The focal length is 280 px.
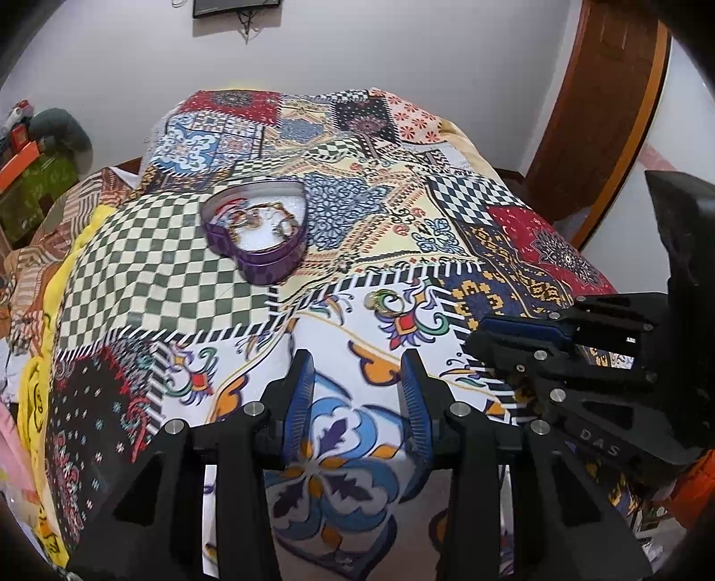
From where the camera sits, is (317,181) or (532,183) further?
(532,183)

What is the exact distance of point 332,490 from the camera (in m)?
0.085

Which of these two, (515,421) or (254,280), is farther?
(254,280)

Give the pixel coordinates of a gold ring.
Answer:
(384, 301)

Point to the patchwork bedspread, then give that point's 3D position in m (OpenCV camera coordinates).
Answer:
[178, 277], at (-0.152, -0.009, 0.197)

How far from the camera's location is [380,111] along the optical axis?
0.610 metres

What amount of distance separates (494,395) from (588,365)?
5.1 centimetres

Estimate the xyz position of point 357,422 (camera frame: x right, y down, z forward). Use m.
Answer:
(-0.001, 0.059, 0.112)

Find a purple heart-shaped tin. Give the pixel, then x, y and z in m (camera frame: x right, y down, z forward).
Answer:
[268, 264], at (-0.069, -0.018, 0.202)

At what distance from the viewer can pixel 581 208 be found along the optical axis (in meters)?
1.333

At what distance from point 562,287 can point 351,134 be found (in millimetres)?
432

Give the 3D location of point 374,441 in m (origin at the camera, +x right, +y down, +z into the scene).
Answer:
(0.007, 0.065, 0.104)

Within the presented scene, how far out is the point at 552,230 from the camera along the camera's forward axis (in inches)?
12.90

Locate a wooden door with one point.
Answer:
(595, 111)

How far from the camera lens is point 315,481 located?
88mm

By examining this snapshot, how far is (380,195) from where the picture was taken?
0.880 ft

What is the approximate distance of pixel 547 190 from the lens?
159.5 cm

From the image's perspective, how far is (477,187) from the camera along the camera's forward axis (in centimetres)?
33.6

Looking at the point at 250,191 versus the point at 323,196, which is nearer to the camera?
the point at 250,191

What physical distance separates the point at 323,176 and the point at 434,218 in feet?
0.472

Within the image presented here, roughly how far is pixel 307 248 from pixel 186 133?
405 millimetres
